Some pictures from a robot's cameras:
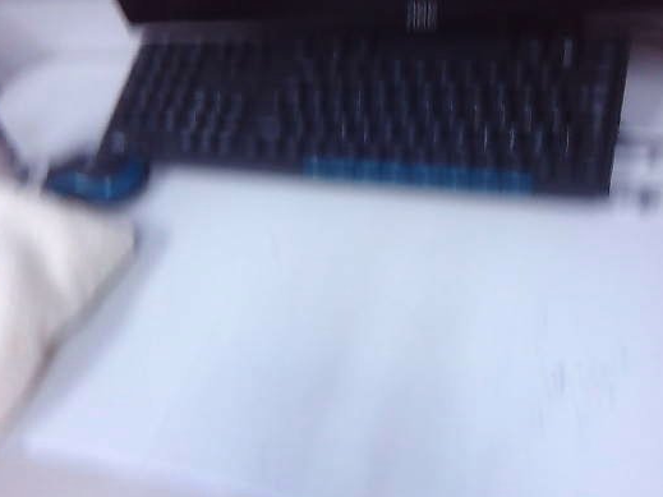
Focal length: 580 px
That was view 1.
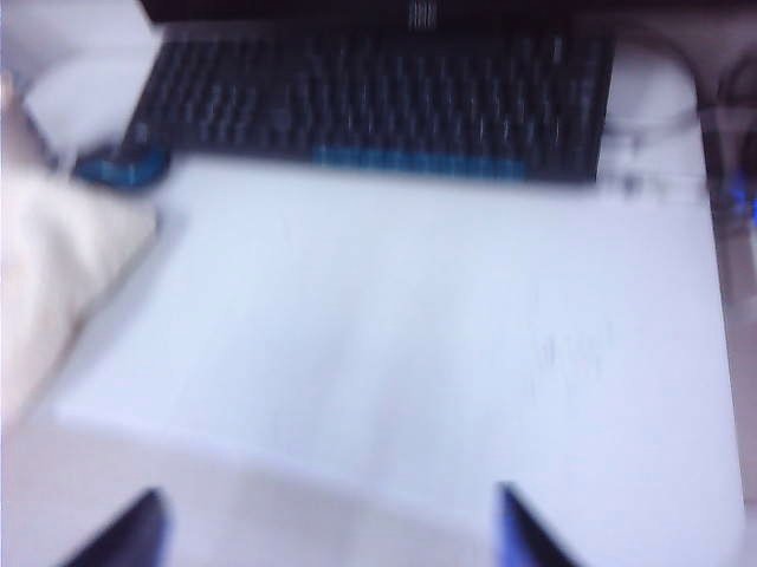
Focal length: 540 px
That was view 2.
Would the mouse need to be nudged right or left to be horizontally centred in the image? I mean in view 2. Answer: right
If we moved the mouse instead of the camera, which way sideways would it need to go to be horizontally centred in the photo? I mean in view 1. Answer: right
